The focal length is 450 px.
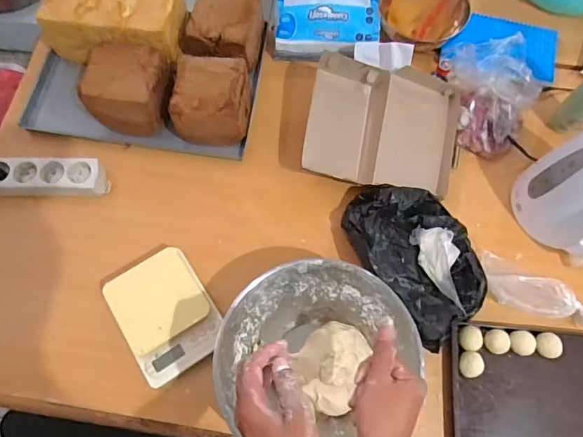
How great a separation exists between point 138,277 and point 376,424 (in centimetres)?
41.5

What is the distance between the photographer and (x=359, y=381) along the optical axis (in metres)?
0.447

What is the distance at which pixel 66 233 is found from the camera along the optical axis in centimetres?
72.2

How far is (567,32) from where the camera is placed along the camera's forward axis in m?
0.859

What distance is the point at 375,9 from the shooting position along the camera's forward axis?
2.578ft

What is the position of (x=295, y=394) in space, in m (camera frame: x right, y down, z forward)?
(0.003, 0.159, 0.404)

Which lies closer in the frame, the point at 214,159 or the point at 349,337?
the point at 349,337

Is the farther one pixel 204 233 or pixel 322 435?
pixel 204 233

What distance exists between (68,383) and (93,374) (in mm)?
35

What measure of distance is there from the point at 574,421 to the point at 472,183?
0.384 m

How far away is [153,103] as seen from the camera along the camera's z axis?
0.730 m

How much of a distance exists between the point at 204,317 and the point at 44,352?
0.811 feet

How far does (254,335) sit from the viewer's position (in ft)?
2.123

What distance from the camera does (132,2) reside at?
0.771 m

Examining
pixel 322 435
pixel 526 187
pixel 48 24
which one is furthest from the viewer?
pixel 48 24

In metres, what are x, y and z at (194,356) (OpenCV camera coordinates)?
(-0.142, 0.202, 0.652)

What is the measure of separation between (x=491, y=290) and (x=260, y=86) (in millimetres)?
520

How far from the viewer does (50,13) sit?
0.773 m

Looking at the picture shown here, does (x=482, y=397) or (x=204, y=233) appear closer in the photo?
(x=482, y=397)

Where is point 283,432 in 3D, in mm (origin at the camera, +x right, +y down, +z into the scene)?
(-7, 190, 395)

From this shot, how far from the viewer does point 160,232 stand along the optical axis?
0.748 m

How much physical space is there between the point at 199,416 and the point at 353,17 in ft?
2.279

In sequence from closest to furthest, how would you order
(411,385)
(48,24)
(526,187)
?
(411,385) < (526,187) < (48,24)
